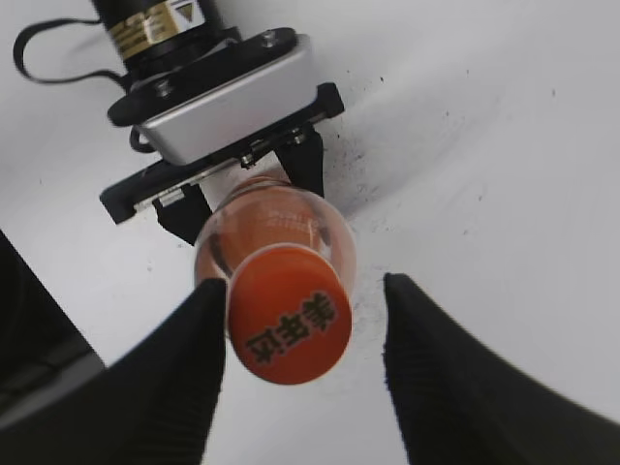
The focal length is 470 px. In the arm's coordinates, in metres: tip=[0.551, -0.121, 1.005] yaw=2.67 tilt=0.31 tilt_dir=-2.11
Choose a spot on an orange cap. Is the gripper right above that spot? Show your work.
Orange cap: at (289, 315)
Going straight down, the gripper lands at: (307, 313)
Error right in the picture ≈ -0.004 m
Error up in the picture ≈ 0.004 m
Picture right, in the arm's axes = (cos(yaw), sin(yaw)) = (cos(2.67), sin(2.67)) = (-0.891, 0.454)
Picture up, in the arm's axes = (-sin(yaw), cos(yaw)) = (-0.454, -0.891)
Move = error right · picture right + error up · picture up = -0.004 · (-0.891, 0.454) + 0.004 · (-0.454, -0.891) = (0.002, -0.005) m
Goal = tip + move = (0.551, -0.121) + (0.002, -0.005) = (0.553, -0.126) m
Distance to move = √(0.002² + (-0.005)²) = 0.005 m
Lined up (within 0.02 m)? 0.005 < 0.02, so yes
